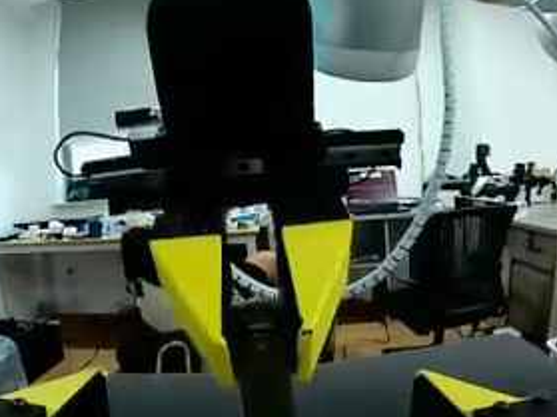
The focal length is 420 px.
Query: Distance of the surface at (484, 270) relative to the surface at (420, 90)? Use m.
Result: ~1.71 meters
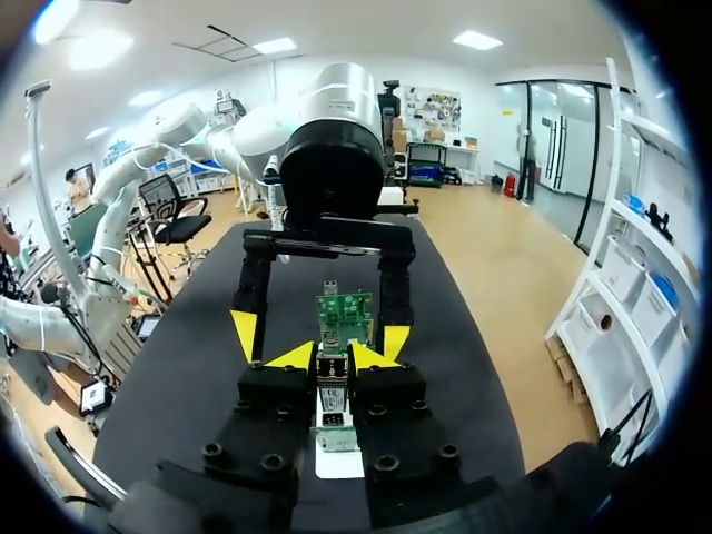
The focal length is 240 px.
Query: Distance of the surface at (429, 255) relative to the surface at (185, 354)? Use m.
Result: ~0.61 meters
